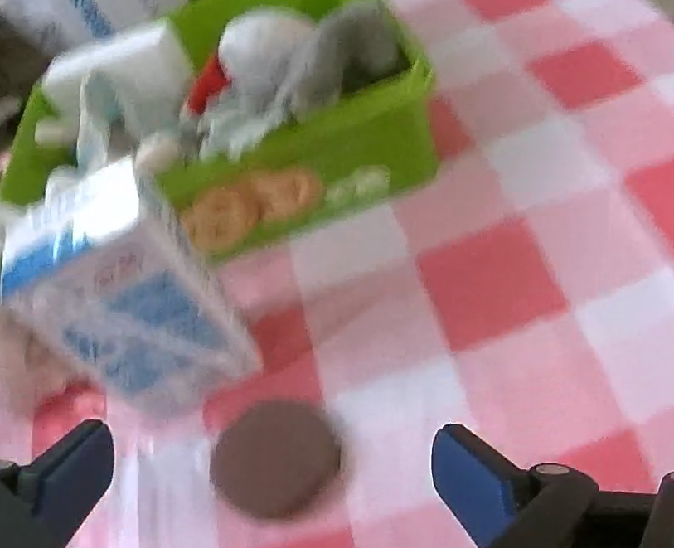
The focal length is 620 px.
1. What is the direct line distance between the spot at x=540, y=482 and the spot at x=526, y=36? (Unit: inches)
13.1 inches
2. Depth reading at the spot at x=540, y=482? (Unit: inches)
3.7 inches
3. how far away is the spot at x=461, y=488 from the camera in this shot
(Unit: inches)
4.5 inches
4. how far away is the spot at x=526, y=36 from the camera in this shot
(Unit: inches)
14.1 inches
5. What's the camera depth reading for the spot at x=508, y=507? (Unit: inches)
3.8 inches
